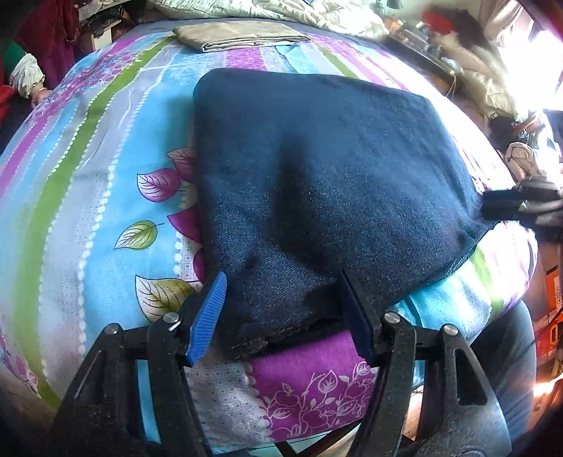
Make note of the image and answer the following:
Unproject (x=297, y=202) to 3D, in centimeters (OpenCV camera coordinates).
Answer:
(1.1, -1.3, 13.6)

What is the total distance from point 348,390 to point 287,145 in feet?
0.582

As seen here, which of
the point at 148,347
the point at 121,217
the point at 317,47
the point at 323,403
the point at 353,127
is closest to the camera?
the point at 148,347

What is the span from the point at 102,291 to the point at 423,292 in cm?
23.3

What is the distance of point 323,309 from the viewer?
10.6 centimetres

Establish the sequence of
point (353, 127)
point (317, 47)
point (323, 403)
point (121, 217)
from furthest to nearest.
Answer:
point (317, 47)
point (353, 127)
point (121, 217)
point (323, 403)

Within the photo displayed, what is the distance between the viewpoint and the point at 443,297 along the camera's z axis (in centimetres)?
13.7

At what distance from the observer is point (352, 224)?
5.17 inches

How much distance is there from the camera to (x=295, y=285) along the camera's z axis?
0.113 metres

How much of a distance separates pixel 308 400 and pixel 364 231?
113 millimetres

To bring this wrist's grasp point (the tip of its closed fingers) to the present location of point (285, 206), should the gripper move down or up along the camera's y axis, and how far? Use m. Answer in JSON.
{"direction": "up", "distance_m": 0.045}

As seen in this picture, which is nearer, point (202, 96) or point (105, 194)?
point (105, 194)

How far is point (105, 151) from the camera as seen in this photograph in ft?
0.505

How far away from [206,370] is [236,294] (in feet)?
0.167

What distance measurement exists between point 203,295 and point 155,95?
0.271 meters

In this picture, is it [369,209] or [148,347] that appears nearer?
[148,347]

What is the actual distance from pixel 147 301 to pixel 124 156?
137mm

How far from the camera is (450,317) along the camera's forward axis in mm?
126

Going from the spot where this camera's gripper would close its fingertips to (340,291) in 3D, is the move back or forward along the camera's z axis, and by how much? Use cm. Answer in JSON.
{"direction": "back", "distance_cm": 2.6}

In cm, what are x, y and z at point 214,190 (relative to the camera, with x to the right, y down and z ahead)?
(-4.3, -2.1, 13.6)

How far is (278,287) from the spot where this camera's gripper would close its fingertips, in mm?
19

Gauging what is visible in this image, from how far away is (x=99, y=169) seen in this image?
14.3cm

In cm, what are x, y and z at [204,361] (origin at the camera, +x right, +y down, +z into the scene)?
(-4.3, 7.9, 9.8)

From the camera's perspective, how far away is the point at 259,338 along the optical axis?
96 millimetres

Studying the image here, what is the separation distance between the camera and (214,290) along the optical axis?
9.1cm

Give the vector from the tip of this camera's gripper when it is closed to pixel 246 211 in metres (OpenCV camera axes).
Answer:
(-0.020, -0.041, 0.000)

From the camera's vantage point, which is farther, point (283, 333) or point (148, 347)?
point (283, 333)
